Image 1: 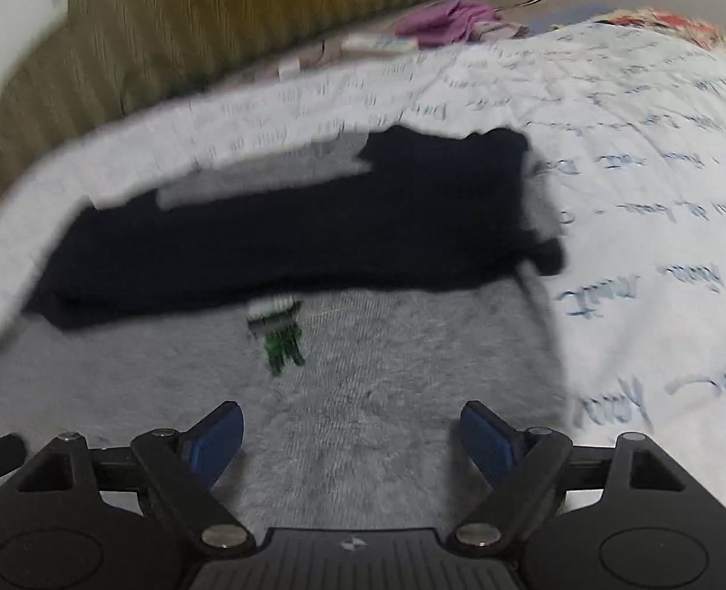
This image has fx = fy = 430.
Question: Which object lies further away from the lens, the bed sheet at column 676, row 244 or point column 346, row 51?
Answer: Point column 346, row 51

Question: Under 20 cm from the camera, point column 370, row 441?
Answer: Yes

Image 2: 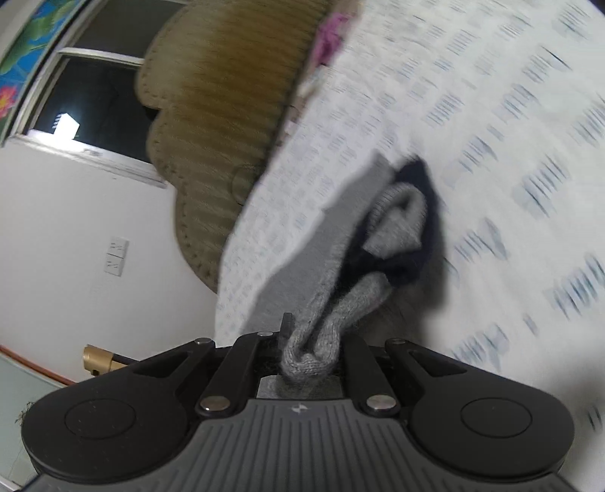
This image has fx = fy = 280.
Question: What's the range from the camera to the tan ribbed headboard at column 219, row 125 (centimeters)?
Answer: About 114.5 cm

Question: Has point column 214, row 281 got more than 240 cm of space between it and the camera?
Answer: No

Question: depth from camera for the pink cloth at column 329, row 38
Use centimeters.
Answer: About 74.2 cm

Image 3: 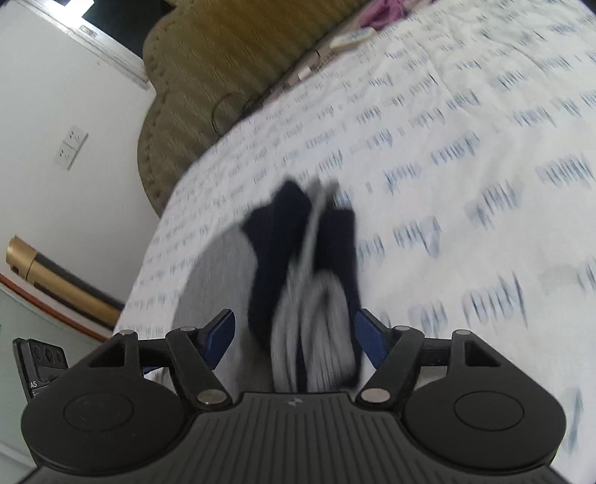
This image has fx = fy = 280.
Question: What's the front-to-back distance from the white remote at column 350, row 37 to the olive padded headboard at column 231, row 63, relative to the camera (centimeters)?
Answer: About 25.2 cm

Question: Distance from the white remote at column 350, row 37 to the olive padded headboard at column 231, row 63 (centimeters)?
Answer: About 49.3 cm

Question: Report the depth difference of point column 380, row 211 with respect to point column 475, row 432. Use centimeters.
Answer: About 17.5 cm

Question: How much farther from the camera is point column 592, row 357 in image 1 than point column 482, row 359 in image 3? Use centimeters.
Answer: 9.9 cm

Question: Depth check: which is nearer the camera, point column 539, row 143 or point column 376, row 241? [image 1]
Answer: Point column 376, row 241

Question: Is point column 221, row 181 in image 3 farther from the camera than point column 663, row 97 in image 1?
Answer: Yes

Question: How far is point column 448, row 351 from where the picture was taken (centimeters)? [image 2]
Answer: About 16.1 cm

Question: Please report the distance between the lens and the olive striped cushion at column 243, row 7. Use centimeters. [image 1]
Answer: About 91.2 cm

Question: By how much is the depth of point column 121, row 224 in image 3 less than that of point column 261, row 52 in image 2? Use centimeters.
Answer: 19.2 cm

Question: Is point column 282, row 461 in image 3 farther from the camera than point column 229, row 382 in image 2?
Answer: No

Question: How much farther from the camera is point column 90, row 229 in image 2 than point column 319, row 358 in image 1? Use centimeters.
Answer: 83.6 cm

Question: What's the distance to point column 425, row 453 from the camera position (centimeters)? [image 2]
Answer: About 4.1 cm

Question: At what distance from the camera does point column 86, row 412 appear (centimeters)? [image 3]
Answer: About 4.1 cm

